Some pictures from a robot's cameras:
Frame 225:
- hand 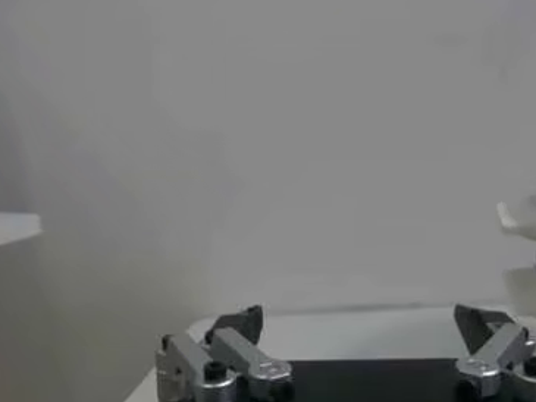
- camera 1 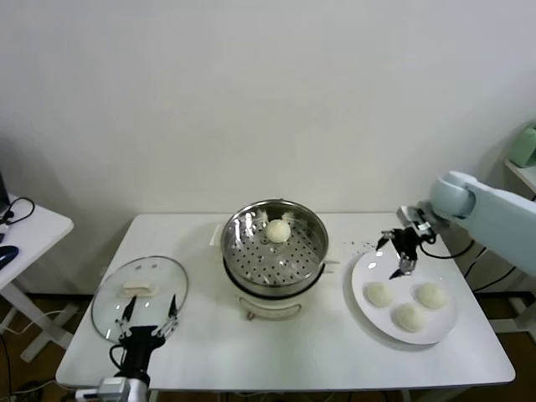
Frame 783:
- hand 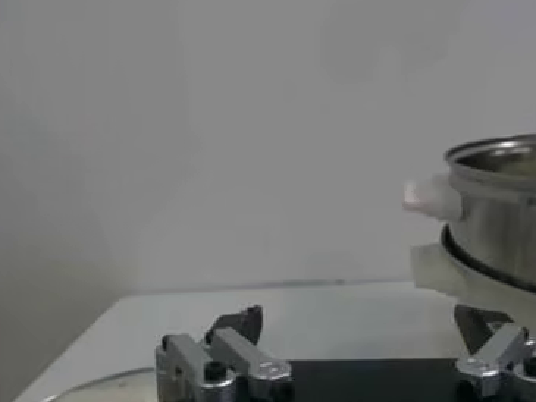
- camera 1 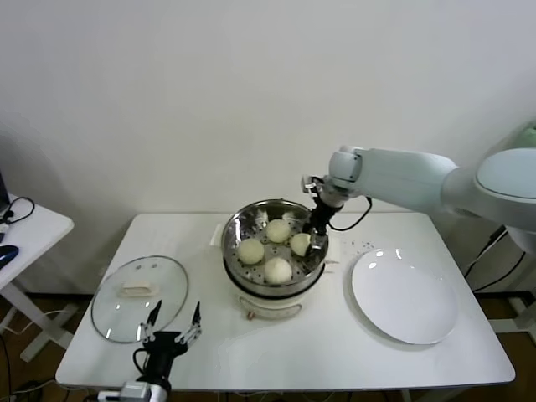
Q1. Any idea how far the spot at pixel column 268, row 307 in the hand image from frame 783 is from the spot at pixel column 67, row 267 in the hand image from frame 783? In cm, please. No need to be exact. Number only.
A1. 31

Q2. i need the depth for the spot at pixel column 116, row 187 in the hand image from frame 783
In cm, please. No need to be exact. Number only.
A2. 71

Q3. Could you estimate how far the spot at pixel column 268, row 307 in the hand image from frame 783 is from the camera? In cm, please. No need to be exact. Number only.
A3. 65

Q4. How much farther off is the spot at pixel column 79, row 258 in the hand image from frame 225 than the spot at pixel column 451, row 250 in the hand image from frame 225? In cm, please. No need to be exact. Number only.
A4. 12

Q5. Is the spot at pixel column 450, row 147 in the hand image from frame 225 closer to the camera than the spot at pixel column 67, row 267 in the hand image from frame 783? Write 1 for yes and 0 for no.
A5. 1

